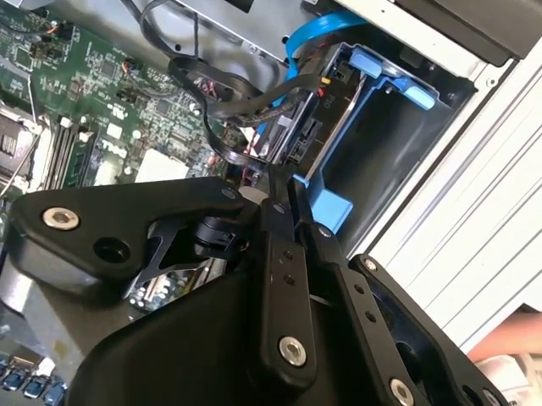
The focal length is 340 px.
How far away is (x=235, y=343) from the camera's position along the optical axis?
0.230 feet

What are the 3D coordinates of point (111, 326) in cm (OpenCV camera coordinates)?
(-3.2, 2.5, 6.6)

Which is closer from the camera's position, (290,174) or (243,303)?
(243,303)

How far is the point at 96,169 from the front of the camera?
13.97 inches

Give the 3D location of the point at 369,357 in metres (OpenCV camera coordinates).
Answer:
(0.021, 0.033, 0.071)

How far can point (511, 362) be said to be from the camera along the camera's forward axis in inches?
20.79

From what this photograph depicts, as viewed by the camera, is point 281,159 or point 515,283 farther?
point 515,283

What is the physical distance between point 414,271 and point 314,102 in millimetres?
283

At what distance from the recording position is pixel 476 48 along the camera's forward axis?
151 millimetres

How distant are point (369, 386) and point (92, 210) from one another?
7.1 centimetres

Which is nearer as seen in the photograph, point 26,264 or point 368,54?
point 26,264

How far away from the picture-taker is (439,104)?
0.18 meters

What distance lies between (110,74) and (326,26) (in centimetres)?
24.1

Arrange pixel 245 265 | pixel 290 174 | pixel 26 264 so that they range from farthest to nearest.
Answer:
pixel 290 174 > pixel 245 265 > pixel 26 264

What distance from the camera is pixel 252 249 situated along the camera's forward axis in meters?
0.10

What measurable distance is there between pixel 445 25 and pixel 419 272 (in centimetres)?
30.5

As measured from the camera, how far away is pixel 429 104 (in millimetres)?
169

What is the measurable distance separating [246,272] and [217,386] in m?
0.04

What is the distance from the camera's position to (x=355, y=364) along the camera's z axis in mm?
73

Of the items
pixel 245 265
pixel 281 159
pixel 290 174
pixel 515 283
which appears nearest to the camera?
pixel 245 265

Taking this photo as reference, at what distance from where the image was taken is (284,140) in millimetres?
202

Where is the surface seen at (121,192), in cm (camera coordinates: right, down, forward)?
(-3.9, -0.2, 8.8)

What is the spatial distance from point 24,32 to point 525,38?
384 mm
